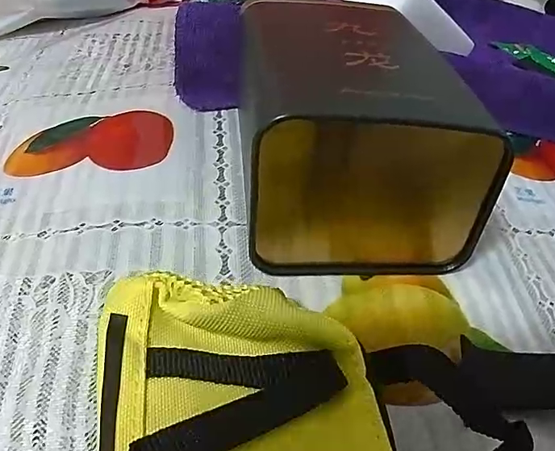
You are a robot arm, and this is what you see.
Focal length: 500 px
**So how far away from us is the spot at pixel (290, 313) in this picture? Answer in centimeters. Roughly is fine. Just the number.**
12

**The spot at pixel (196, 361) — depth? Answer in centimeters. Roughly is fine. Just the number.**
11

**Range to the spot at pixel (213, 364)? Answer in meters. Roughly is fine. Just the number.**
0.11

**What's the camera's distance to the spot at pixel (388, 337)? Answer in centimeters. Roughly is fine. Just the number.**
15

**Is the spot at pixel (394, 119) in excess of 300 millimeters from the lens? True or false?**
false

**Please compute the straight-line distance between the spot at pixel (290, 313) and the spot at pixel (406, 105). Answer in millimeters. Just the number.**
69

